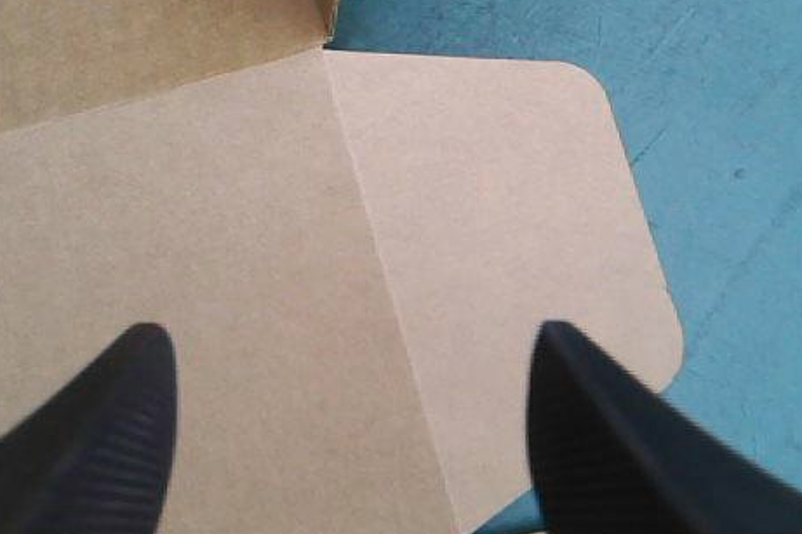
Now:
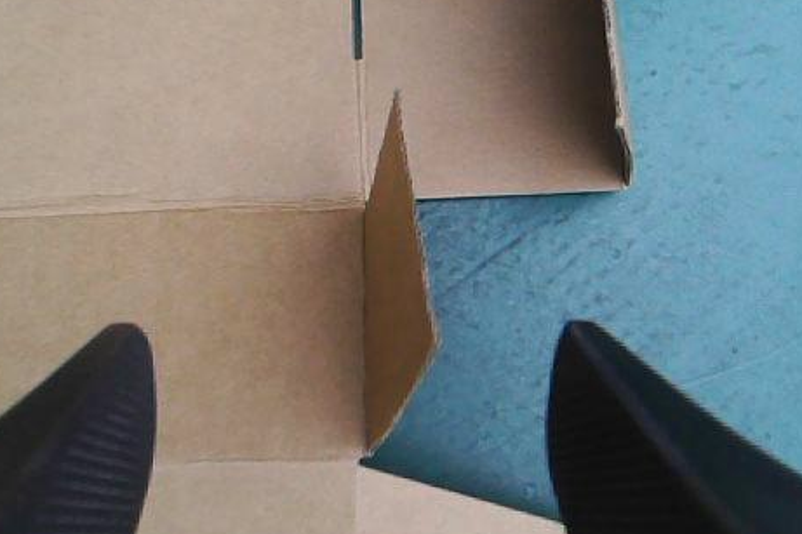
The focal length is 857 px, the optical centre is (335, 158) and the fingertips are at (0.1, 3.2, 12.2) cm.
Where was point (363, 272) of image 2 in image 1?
out of view
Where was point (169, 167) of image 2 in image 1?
out of view
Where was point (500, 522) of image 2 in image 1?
[461, 71]
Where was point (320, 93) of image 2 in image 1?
out of view
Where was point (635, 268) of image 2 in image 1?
out of view
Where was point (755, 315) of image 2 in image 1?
out of view
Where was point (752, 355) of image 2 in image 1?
out of view
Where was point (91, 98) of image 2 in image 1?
out of view
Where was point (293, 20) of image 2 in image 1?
out of view
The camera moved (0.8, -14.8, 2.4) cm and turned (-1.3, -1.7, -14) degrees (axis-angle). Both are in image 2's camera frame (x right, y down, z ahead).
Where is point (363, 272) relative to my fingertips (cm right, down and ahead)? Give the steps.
In image 1: out of view, so can't triangulate
Depth by eye ≈ 33.1 cm
Right of the camera = (x − centre x) × depth / focal length = (363 − 335) × 33.1 / 857 = 1.1 cm
Down from the camera = (y − centre y) × depth / focal length = (272 − 158) × 33.1 / 857 = 4.4 cm
From the fingertips = (right, down, depth) − fingertips = (1.1, 4.4, 33.1) − (0.1, 3.2, 12.2) = (1.0, 1.2, 20.9) cm
Is that point where the fingertips would close? no
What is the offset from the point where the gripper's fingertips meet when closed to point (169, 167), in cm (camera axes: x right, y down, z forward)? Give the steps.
In image 1: out of view, so can't triangulate
Depth by eye ≈ 34.5 cm
Right of the camera = (x − centre x) × depth / focal length = (169 − 335) × 34.5 / 857 = -6.7 cm
Down from the camera = (y − centre y) × depth / focal length = (167 − 158) × 34.5 / 857 = 0.4 cm
From the fingertips = (right, down, depth) − fingertips = (-6.7, 0.4, 34.5) − (0.1, 3.2, 12.2) = (-6.8, -2.8, 22.3) cm
Is that point where the fingertips would close? no
